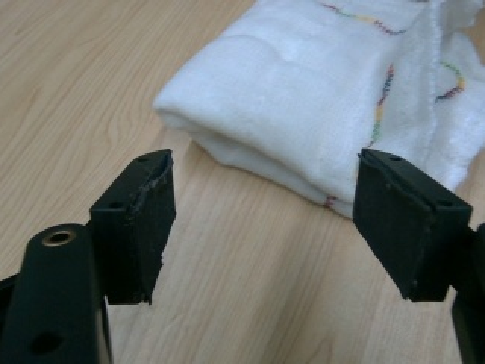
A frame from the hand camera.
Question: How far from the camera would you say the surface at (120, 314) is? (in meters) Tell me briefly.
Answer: From where the picture was taken, the surface at (120, 314) is about 0.152m away.

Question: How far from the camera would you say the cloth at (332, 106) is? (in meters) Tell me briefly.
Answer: From where the picture was taken, the cloth at (332, 106) is about 0.158m away.

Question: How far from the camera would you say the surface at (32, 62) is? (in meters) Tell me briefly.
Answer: From where the picture was taken, the surface at (32, 62) is about 0.244m away.

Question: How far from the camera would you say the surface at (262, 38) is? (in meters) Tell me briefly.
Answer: From where the picture was taken, the surface at (262, 38) is about 0.176m away.

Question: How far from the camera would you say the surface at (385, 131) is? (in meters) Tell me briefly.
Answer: From where the picture was taken, the surface at (385, 131) is about 0.153m away.

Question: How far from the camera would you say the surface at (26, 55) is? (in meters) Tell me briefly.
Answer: From where the picture was taken, the surface at (26, 55) is about 0.249m away.

